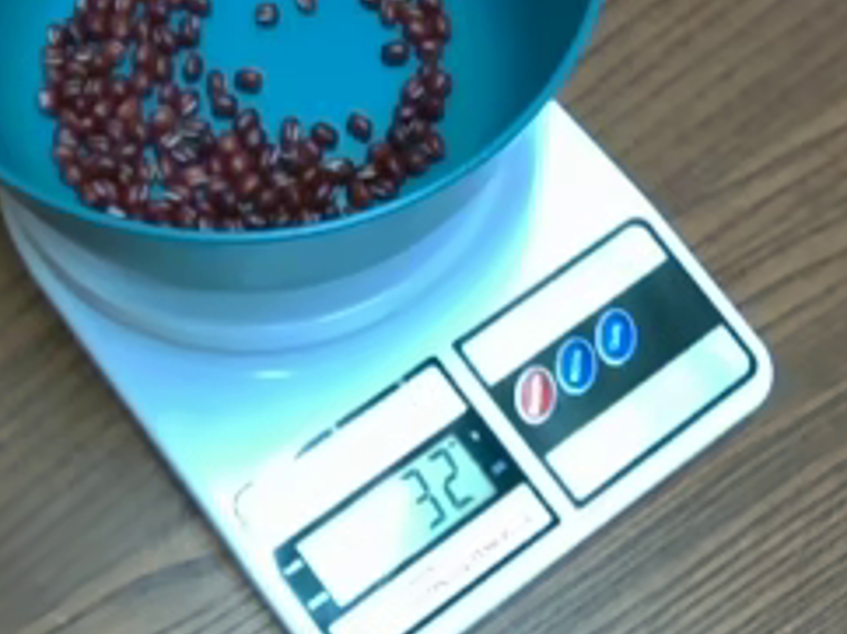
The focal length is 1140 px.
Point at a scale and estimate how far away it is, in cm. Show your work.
Location: (411, 418)
Edges: (170, 462), (603, 152)
Span in the image = sqrt((603 - 170)**2 + (462 - 152)**2) = 533 px
Real span ~ 15.0 cm
Distance from the camera = focal length * real span / span in the image = 1140 * 15.0 / 533 = 32.1 cm
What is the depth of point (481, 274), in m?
0.31
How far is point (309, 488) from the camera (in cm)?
29.5
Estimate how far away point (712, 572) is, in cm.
31.1
